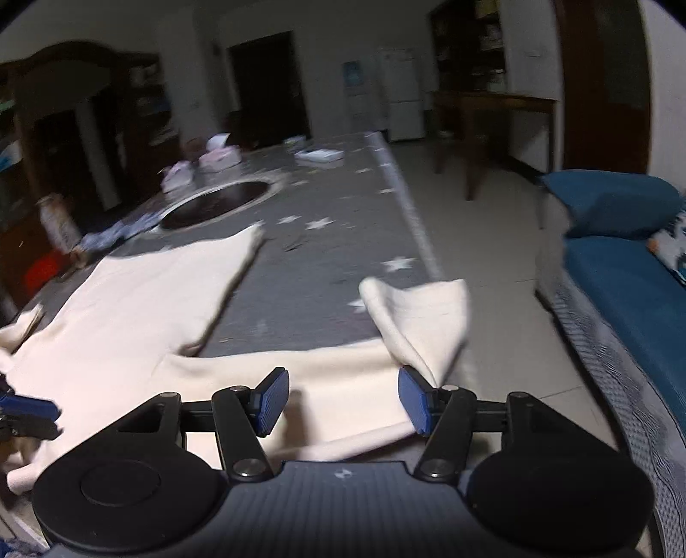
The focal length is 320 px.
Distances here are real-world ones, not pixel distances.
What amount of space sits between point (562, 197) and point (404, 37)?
4407 mm

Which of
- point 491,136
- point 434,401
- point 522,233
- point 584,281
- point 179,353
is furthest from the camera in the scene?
point 491,136

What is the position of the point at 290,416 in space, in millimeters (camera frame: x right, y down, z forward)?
(-26, 59, 148)

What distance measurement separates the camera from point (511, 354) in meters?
0.968

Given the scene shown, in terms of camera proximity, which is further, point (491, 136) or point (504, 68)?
point (491, 136)

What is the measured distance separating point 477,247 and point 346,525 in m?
1.705

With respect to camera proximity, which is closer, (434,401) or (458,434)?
(458,434)

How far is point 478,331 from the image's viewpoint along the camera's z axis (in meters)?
1.090

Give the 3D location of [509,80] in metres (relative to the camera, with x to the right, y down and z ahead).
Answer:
(1.418, -1.833, 1.952)

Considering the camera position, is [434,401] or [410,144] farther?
[410,144]

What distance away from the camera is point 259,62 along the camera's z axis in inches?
146.42

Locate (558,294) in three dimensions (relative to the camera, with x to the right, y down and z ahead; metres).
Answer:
(0.715, -0.008, 0.880)

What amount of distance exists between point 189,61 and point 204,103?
0.692 meters

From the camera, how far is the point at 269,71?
382.6 cm

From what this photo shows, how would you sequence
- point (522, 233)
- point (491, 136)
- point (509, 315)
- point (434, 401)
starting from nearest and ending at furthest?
point (434, 401) → point (509, 315) → point (522, 233) → point (491, 136)

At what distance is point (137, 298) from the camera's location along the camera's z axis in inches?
11.26

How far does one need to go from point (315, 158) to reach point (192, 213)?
0.980ft

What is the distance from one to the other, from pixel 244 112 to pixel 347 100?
159.4 centimetres

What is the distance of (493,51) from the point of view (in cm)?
219.4

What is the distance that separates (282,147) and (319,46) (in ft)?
13.512

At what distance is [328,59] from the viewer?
373.7 cm

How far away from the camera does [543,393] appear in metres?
0.812

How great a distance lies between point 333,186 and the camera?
19.35 inches
